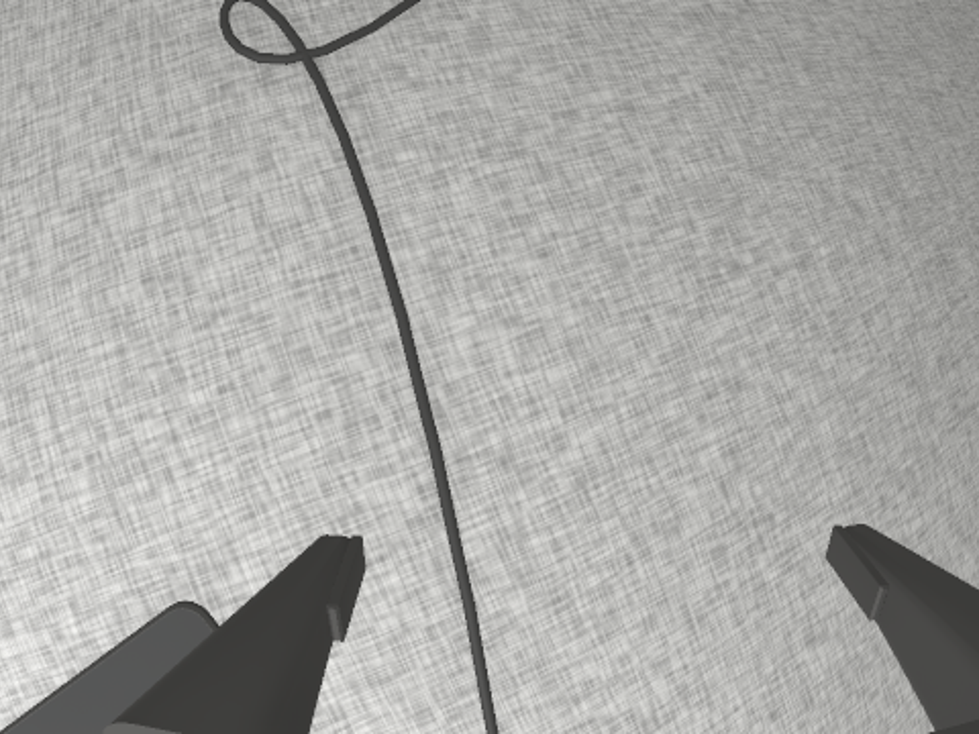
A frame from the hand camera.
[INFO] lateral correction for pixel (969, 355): right
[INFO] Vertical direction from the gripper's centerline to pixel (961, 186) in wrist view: up
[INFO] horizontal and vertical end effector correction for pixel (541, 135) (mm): 1 left, then 74 up
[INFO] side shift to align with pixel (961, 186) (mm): 287 right
